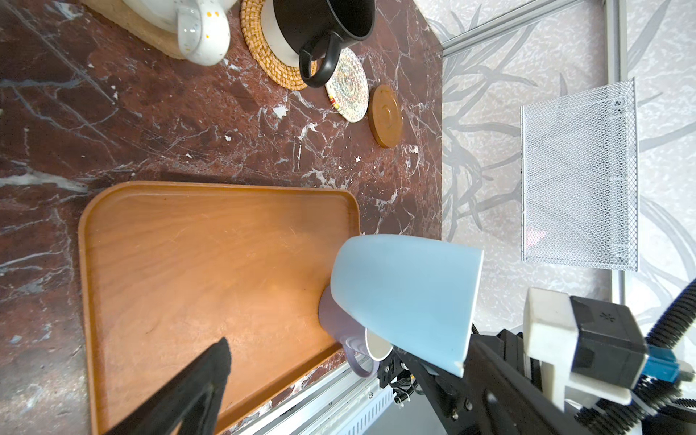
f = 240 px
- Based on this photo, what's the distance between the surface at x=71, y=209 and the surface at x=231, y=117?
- 0.145 meters.
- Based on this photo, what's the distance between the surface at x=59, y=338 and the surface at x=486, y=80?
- 0.942 meters.
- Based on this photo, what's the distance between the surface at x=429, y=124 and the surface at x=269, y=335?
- 0.600 meters.
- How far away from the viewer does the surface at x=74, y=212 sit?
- 0.171 meters.
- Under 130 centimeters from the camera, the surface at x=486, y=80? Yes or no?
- Yes.
